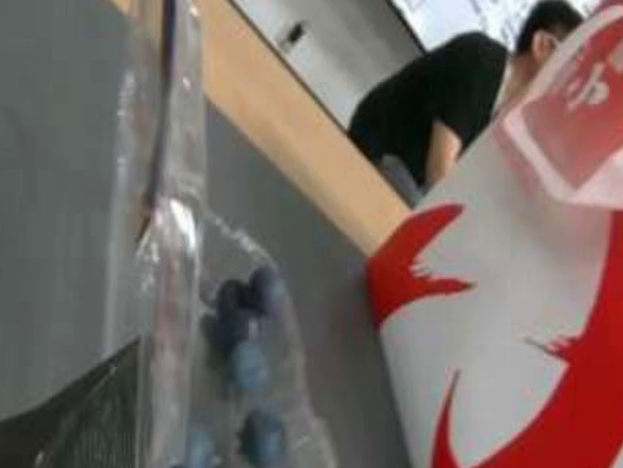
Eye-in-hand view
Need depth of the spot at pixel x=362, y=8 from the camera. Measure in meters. Around 2.885 m
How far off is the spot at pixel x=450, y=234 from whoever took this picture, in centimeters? Around 47.3 cm
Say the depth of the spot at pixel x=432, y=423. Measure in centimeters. Around 40.8 cm
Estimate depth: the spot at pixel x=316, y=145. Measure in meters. Around 0.671 m
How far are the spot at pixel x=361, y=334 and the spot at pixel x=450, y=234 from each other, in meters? Around 0.084 m
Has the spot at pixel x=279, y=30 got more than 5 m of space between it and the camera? No
